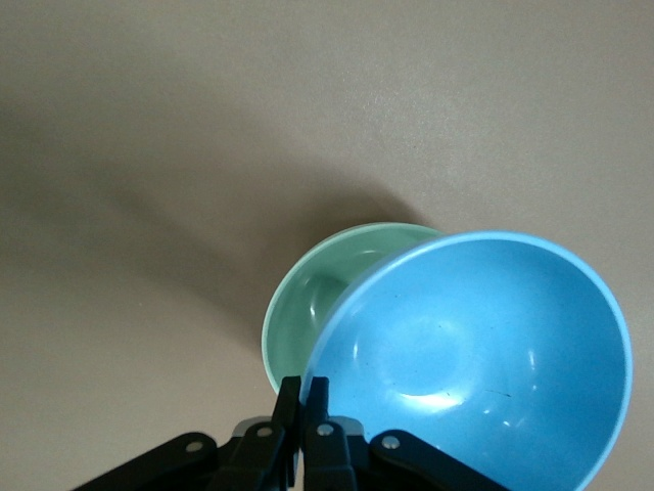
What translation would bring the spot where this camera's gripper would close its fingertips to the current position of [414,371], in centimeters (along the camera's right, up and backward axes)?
(5.1, 0.3, -2.8)

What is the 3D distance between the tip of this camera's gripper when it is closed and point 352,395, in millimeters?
26

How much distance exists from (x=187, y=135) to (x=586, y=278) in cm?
21.1

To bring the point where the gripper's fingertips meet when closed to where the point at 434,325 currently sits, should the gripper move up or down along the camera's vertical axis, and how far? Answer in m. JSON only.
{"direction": "up", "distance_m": 0.026}

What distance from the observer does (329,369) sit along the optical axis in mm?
169

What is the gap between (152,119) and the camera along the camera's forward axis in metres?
0.22

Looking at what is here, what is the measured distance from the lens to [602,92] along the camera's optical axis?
0.777 feet

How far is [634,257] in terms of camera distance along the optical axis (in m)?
0.27

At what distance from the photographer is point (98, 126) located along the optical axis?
0.22 m

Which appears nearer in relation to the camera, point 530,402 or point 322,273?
point 530,402

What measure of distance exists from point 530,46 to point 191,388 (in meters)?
0.30

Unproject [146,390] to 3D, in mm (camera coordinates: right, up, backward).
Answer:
(-127, -97, -273)

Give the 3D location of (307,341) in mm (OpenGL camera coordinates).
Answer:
(-14, -56, -244)

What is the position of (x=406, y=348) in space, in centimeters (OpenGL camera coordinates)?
(3.6, -4.7, -18.9)

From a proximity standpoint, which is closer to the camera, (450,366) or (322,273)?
(450,366)

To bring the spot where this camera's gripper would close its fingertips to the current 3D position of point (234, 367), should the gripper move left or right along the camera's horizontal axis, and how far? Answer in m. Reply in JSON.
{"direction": "left", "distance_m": 0.056}

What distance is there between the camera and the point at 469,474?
96 millimetres

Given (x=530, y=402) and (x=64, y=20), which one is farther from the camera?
(x=64, y=20)

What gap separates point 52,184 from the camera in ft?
0.75

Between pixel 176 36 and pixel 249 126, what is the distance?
59mm

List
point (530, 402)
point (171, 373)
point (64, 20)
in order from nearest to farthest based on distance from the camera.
point (530, 402)
point (64, 20)
point (171, 373)

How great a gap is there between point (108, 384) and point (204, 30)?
23.4 centimetres

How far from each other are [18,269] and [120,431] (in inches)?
5.15

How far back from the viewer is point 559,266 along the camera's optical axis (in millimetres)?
158

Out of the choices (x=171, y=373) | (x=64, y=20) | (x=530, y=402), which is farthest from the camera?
(x=171, y=373)

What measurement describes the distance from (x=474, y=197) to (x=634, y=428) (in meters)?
0.24

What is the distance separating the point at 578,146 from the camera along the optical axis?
245 mm
